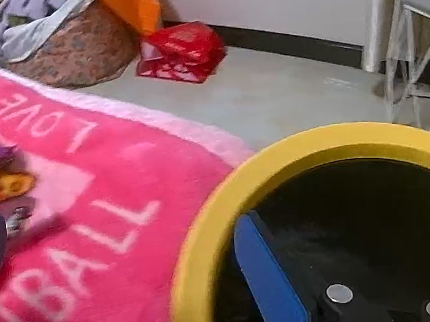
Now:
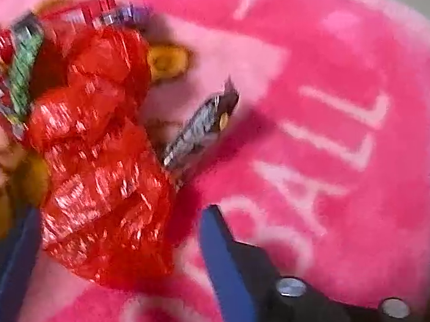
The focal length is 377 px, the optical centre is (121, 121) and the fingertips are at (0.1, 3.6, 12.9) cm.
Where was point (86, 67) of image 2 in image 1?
out of view
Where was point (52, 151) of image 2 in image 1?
out of view
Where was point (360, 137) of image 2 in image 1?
[126, 232]
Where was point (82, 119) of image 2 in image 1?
out of view
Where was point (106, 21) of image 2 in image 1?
out of view
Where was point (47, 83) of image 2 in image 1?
out of view
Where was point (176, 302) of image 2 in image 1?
out of view
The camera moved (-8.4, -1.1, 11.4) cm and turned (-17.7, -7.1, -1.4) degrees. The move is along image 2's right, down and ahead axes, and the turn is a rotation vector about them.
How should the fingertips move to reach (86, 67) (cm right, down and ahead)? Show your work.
Same point in image 1: out of view, so can't triangulate
Depth: about 18.2 cm
Right of the camera = (x - centre x) * depth / focal length = (86 - 121) * 18.2 / 377 = -1.7 cm
Down from the camera = (y - centre y) * depth / focal length = (67 - 121) * 18.2 / 377 = -2.6 cm
From the fingertips = (right, down, depth) - fingertips = (-1.7, -2.6, 18.2) - (0.1, 3.6, 12.9) = (-1.8, -6.2, 5.3) cm
Would closing now pinch that exact spot? no
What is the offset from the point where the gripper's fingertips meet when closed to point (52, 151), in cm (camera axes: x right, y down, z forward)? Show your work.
Same point in image 1: out of view, so can't triangulate
Depth: about 16.6 cm
Right of the camera = (x - centre x) * depth / focal length = (52 - 121) * 16.6 / 377 = -3.0 cm
Down from the camera = (y - centre y) * depth / focal length = (151 - 121) * 16.6 / 377 = 1.3 cm
From the fingertips = (right, down, depth) - fingertips = (-3.0, 1.3, 16.6) - (0.1, 3.6, 12.9) = (-3.1, -2.3, 3.7) cm
Would closing now pinch that exact spot? no
